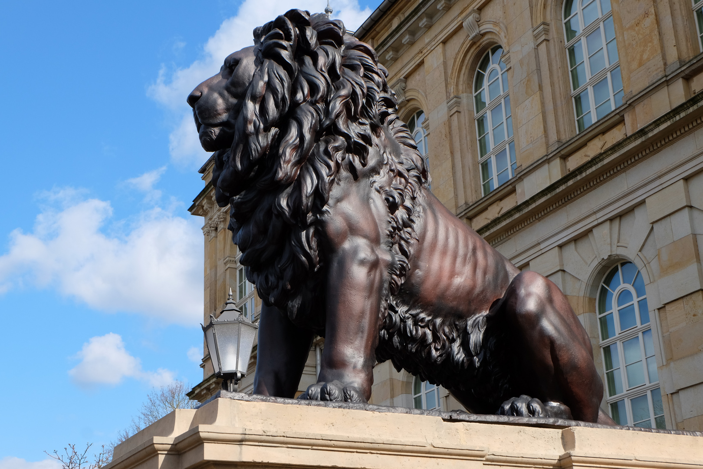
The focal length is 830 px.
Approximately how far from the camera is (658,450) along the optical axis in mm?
2826

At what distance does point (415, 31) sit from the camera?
73.9 ft

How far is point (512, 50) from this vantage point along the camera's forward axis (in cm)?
1867

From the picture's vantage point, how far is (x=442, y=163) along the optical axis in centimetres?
2058

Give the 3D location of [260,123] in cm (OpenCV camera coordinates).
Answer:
(-32, -39, 294)

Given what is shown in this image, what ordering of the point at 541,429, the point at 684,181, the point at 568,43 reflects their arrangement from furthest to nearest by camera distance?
1. the point at 568,43
2. the point at 684,181
3. the point at 541,429

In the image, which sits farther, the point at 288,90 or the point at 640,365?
the point at 640,365

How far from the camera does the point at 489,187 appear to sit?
763 inches

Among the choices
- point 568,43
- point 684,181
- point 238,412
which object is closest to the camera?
point 238,412

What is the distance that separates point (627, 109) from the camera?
1504cm

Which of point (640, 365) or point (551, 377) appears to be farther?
point (640, 365)

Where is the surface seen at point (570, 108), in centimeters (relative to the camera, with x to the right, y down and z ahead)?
(450, -258, 1703)

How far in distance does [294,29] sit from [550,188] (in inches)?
526

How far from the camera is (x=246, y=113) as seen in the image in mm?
2928

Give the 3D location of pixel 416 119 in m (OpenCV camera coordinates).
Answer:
(1.79, -3.15, 22.77)

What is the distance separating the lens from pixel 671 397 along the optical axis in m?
12.9

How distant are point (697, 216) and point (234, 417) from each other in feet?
40.7

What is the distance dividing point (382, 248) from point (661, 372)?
1154cm

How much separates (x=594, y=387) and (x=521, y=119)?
15.4 m

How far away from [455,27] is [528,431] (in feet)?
63.0

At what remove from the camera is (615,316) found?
14844 millimetres

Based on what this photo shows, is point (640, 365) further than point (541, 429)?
Yes

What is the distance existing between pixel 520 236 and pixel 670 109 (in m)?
4.21
